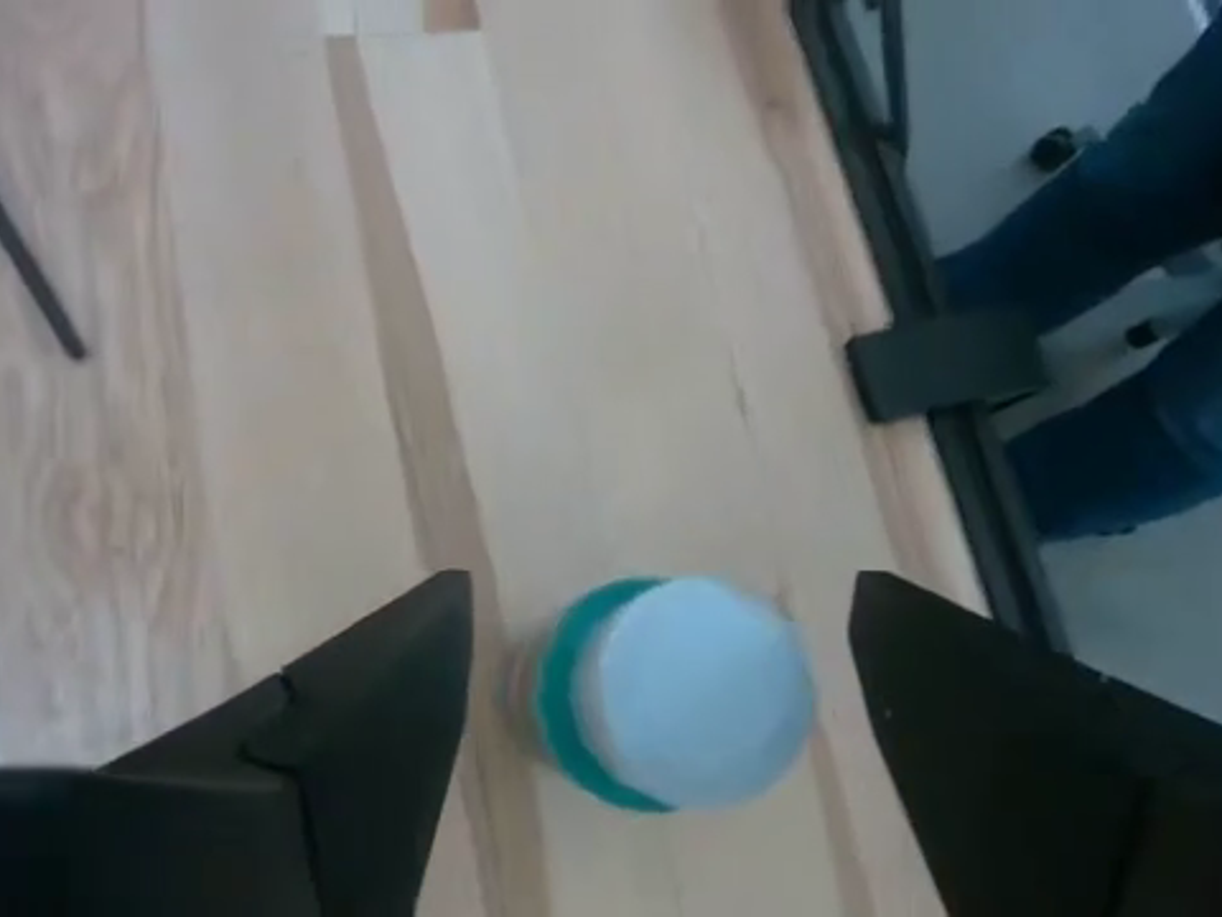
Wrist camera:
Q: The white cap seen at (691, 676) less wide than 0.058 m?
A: Yes.
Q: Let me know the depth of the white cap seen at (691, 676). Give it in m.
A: 0.101 m.
